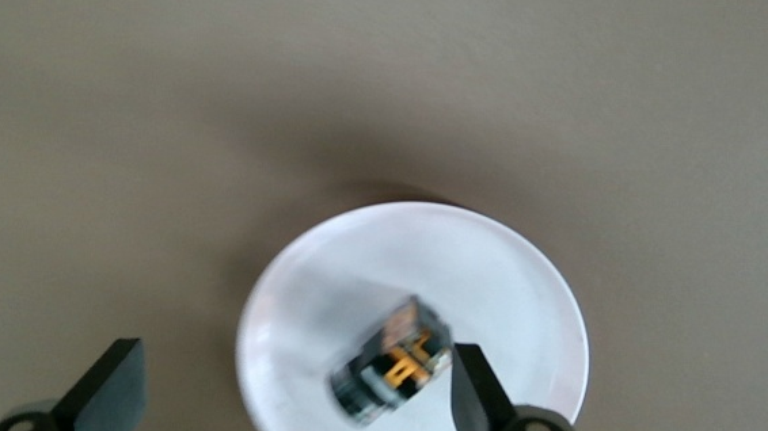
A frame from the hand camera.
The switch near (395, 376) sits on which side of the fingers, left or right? right
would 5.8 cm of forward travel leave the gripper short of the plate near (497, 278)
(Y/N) Y
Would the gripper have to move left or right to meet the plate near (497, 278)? right
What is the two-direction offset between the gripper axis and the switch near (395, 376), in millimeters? right 41; down 58
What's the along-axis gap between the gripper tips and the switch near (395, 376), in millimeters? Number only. 93
